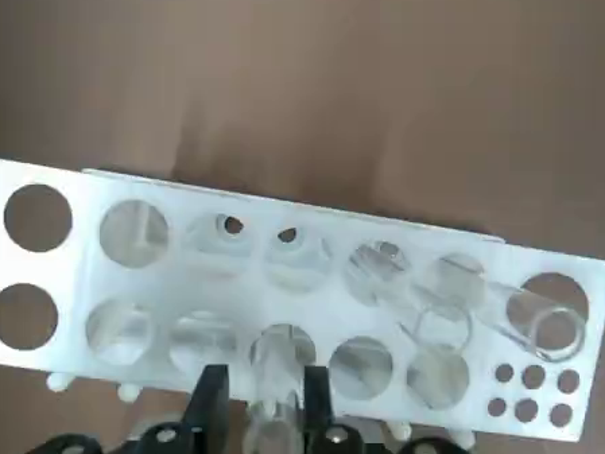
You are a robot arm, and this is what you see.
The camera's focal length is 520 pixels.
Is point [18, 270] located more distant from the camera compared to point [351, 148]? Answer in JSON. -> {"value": false}
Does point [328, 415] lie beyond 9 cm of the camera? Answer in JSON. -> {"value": true}
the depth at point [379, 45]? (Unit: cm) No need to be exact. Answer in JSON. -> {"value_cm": 27}
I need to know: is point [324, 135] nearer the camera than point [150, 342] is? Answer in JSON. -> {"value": false}
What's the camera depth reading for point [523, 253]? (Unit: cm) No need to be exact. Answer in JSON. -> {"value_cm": 18}
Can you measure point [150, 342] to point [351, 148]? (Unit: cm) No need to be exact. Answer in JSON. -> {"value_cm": 15}
